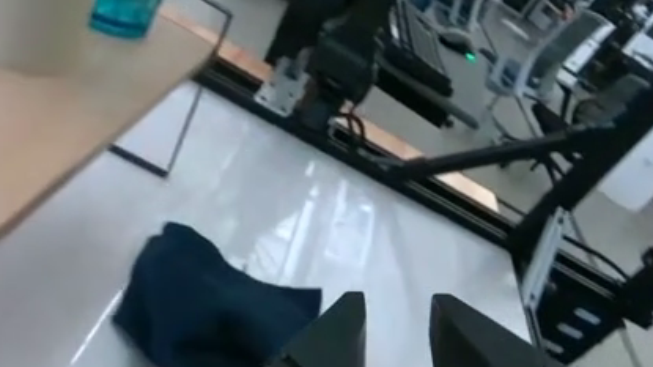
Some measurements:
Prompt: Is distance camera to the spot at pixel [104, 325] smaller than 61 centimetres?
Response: Yes.

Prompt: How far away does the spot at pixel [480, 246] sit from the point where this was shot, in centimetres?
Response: Approximately 75.4 centimetres.

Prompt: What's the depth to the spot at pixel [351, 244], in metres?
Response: Approximately 0.596 metres.

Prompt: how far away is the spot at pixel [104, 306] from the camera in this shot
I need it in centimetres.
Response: Approximately 38.4 centimetres.

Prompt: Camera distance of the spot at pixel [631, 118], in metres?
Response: Approximately 0.626 metres.

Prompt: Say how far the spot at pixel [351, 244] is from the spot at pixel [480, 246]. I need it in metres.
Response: Approximately 0.259 metres.

